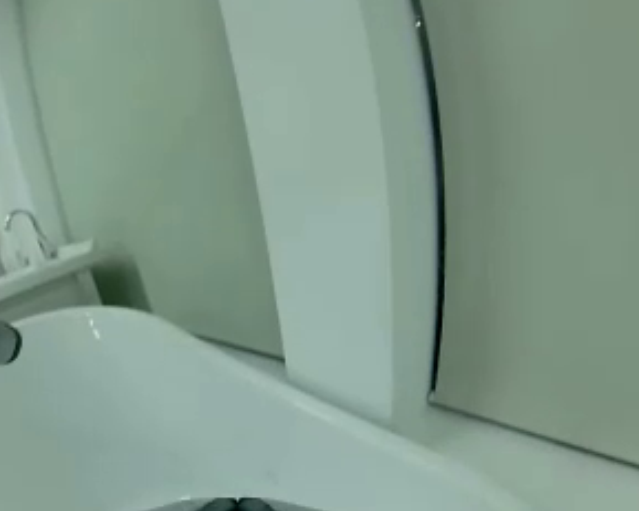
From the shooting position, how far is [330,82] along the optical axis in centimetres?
40.7

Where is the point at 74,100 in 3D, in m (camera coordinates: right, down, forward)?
(-0.935, -0.691, 1.117)

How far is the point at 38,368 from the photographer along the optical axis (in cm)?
64.4

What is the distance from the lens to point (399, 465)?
42.2 cm

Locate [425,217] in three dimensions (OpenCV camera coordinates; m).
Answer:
(0.155, -0.057, 0.507)

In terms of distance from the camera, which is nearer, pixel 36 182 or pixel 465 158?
pixel 465 158

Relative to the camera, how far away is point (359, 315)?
475mm

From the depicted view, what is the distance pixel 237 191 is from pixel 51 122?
4.257ft

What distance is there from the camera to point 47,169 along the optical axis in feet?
4.704

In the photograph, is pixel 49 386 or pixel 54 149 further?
pixel 54 149

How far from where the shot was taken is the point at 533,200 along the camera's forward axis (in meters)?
0.468

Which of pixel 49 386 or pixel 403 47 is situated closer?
pixel 403 47

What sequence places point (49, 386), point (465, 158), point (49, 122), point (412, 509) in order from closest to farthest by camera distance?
point (412, 509) < point (465, 158) < point (49, 386) < point (49, 122)

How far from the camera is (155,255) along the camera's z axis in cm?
104.6

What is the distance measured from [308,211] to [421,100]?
0.226 m

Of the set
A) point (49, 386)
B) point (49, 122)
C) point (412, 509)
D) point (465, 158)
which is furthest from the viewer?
point (49, 122)

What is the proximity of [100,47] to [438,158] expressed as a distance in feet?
3.626

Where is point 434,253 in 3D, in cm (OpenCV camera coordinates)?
(18.3, -0.7, 54.9)

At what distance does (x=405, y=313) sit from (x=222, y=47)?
0.654 meters

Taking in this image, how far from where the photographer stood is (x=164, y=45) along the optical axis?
0.772 meters

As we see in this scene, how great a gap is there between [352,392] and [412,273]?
209 mm

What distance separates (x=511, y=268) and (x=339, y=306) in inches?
10.71

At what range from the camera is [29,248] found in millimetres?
1290
